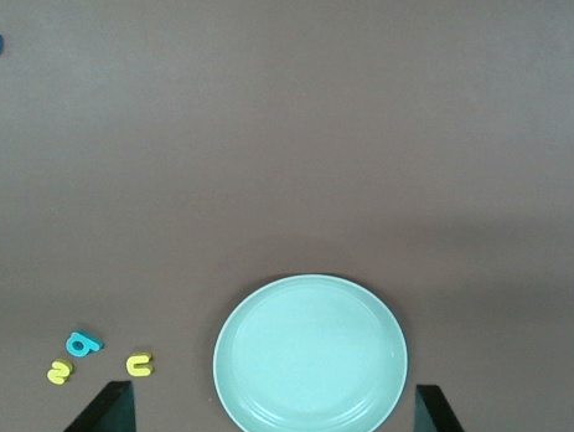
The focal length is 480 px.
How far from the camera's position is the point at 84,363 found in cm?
51.6

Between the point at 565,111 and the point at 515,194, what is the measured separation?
0.094m

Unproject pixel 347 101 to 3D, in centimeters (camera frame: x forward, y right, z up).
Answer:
(46.1, 5.9, 11.0)

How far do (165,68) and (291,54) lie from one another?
4.73 inches

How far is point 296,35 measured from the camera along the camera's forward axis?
451 millimetres

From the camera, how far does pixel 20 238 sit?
0.492m

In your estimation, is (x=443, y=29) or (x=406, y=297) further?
(x=406, y=297)

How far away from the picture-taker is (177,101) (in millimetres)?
464

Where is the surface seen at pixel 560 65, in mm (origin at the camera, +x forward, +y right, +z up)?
(451, 266, 146)

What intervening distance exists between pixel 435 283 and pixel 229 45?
1.028ft

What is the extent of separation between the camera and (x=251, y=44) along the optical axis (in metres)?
0.453

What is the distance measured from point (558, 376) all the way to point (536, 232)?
0.168 metres

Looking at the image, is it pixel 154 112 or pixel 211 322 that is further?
pixel 211 322

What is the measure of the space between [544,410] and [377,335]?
8.46 inches

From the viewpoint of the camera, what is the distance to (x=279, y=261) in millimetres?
492

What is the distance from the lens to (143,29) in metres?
0.453

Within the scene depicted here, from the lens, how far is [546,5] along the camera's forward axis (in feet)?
1.449

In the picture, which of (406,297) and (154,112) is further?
(406,297)

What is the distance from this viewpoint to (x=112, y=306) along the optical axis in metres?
0.504

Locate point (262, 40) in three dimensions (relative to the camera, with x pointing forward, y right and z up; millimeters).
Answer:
(452, -23, 165)

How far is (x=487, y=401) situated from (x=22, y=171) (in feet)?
1.780
